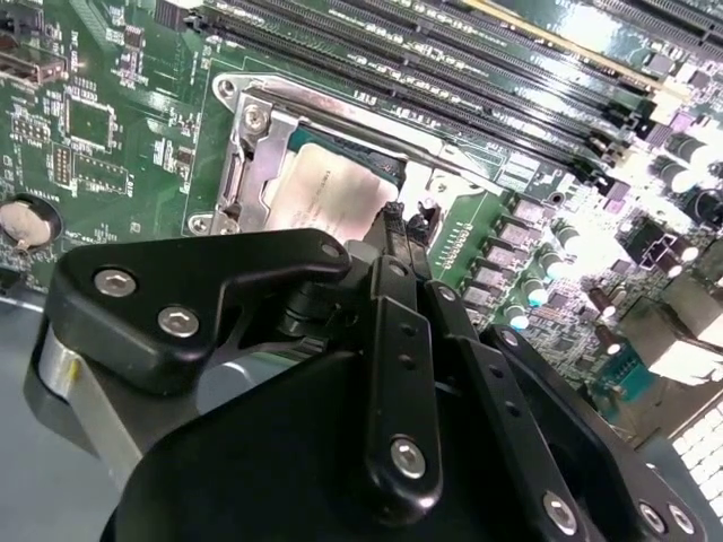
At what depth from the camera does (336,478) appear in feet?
0.207

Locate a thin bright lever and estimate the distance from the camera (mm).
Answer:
(395,142), 159 mm

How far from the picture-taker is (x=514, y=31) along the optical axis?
13.7 cm

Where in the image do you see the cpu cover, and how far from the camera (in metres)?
(257, 142), 0.157 metres

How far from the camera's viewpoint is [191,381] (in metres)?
0.072

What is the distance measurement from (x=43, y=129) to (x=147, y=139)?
0.127 feet

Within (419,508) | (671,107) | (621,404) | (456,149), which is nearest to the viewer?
(419,508)

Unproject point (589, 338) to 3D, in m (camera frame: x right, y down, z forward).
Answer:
(0.105, 0.032, 0.204)

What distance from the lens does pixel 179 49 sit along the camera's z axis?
0.480ft

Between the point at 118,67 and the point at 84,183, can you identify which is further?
the point at 84,183

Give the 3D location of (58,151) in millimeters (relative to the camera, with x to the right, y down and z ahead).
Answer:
(-113, -44, 167)

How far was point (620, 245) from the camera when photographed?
0.178m

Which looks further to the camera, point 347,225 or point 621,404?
point 621,404

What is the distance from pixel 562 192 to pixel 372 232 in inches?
2.92

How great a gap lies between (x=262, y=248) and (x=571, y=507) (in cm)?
7.4

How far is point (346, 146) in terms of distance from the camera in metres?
0.157

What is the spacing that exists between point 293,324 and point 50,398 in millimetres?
49

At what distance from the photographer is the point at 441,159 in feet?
0.527

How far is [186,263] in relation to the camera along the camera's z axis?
0.084 meters
